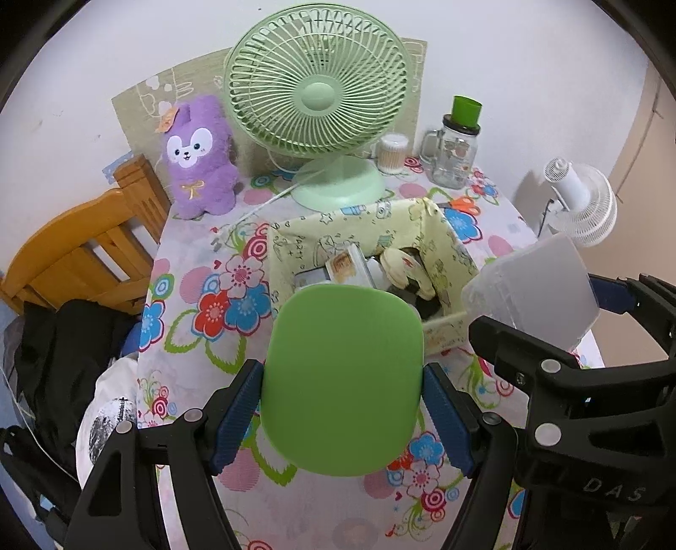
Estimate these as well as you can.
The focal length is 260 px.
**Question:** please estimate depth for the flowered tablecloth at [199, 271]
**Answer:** 35.8 centimetres, roughly.

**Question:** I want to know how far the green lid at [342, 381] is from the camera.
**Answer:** About 10.9 centimetres from the camera.

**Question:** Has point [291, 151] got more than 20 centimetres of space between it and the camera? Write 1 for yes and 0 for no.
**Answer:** 1

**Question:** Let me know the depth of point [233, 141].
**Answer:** It's about 40.6 centimetres away.

